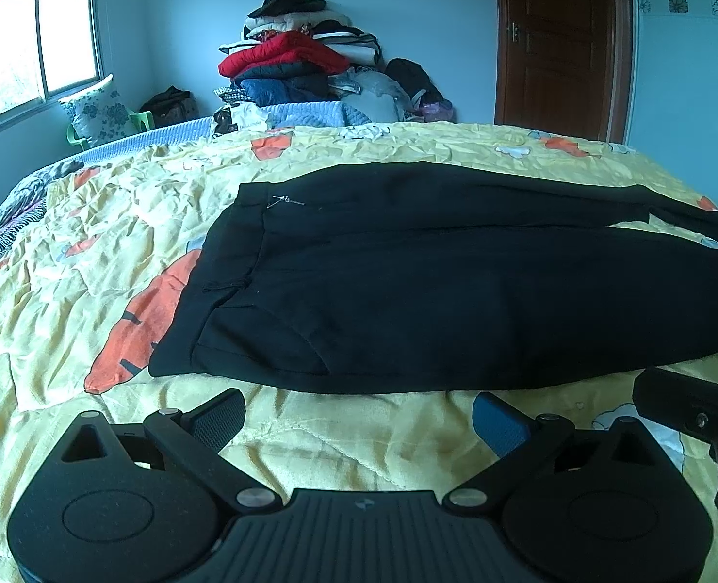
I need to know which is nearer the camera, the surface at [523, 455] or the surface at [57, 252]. surface at [523, 455]
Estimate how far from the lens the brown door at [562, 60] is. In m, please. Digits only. 1.834
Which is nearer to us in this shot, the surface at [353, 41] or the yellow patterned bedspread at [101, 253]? yellow patterned bedspread at [101, 253]
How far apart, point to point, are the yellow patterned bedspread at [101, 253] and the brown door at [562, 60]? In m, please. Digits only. 2.731
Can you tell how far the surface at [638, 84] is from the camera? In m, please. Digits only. 0.969
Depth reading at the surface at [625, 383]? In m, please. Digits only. 0.183
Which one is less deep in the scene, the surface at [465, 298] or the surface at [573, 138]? surface at [465, 298]
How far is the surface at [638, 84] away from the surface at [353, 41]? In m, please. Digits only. 1.550
